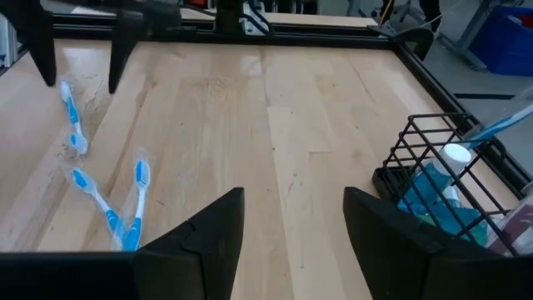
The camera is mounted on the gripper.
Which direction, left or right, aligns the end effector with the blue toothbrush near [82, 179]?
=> Left
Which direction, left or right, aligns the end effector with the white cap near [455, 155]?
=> Right
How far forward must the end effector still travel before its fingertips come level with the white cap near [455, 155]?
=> 11.8cm
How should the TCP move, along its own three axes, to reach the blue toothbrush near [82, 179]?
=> Left: 21.4cm; down: 7.5cm; forward: 16.5cm
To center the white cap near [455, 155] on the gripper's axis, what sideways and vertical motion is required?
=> Right: 15.1cm; down: 2.8cm
